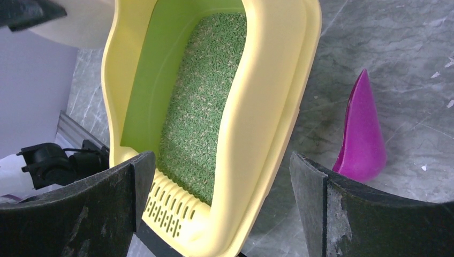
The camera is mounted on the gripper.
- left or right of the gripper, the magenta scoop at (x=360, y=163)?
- Right
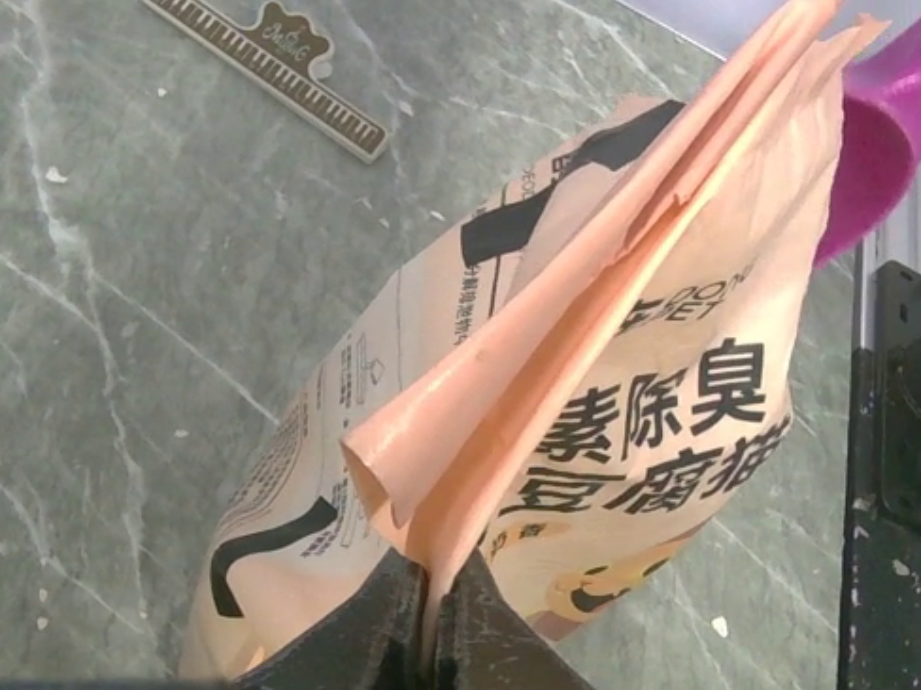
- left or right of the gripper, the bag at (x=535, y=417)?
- Right
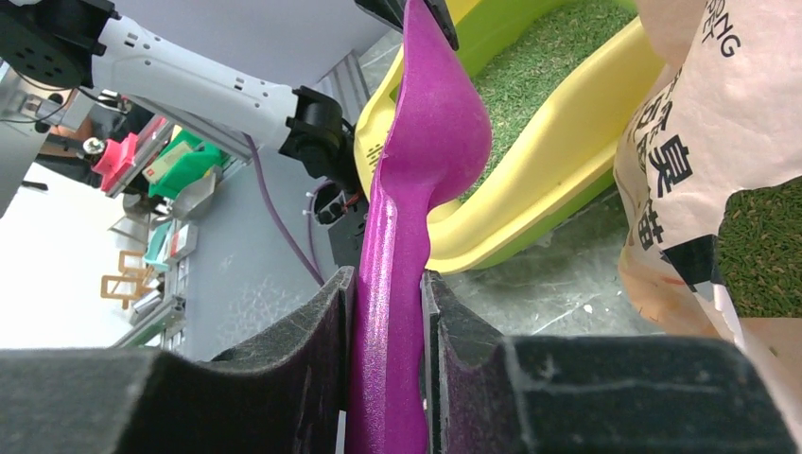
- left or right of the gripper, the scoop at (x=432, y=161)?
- Right
